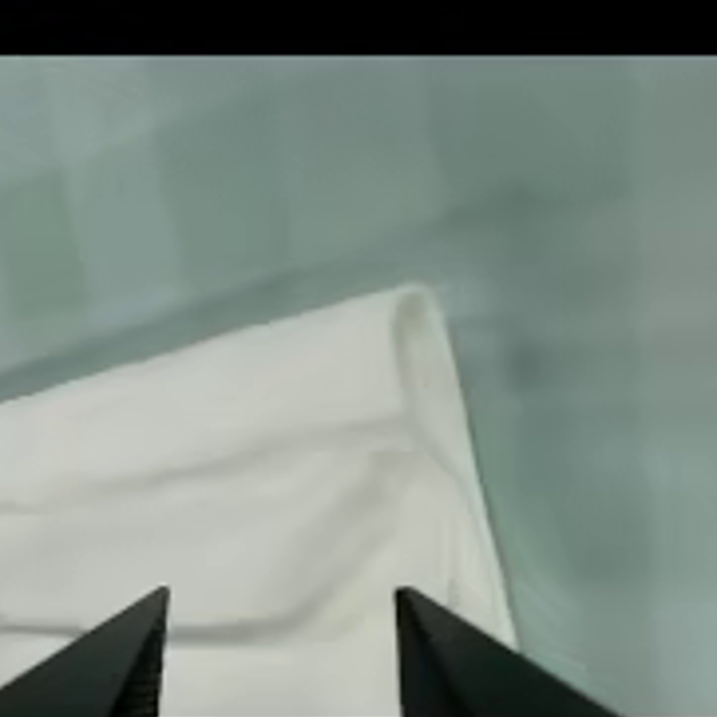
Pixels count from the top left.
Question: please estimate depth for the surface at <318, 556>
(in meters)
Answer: 0.239 meters.

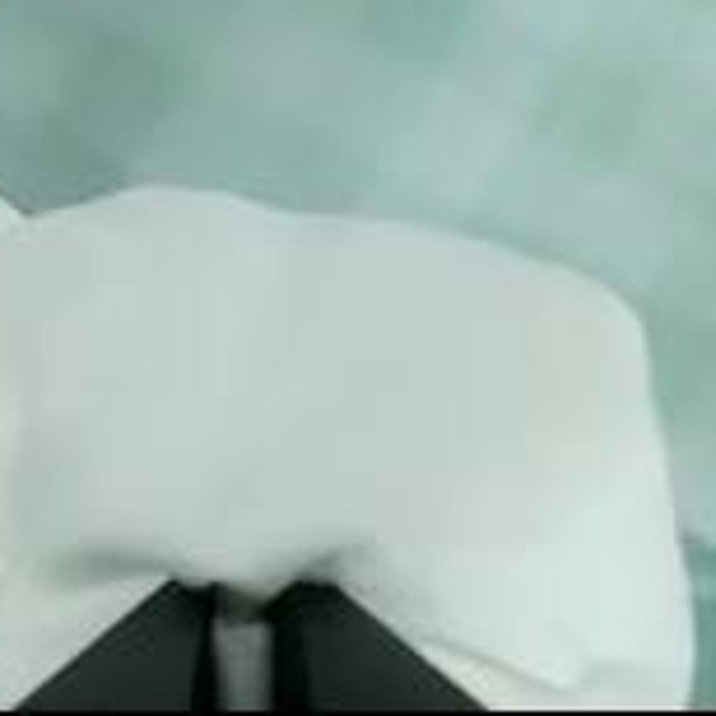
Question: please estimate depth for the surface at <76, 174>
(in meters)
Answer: 0.415 meters.

